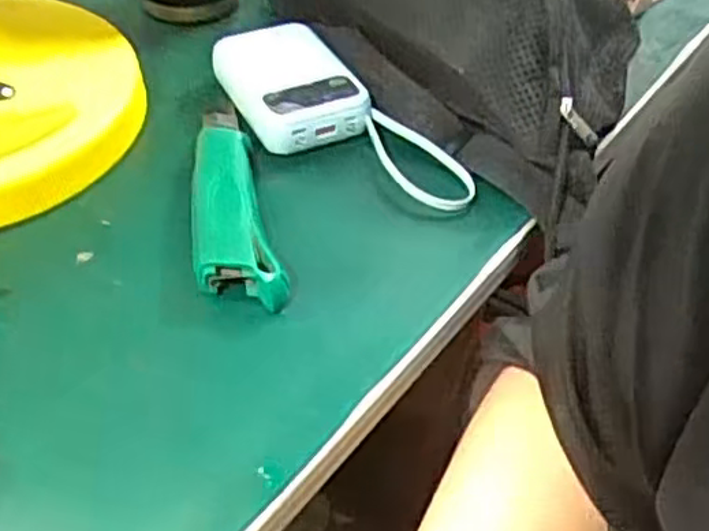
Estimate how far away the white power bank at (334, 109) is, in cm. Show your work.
Endpoints: (240, 32), (442, 214)
True span ≈ 15.1 cm
Span in pixels = √((442 − 240)² + (214 − 32)²) = 272 px
Focal length ≈ 820 px
Distance from the camera = focal length × true span / span in pixels = 820 × 15.1 / 272 = 45.5 cm
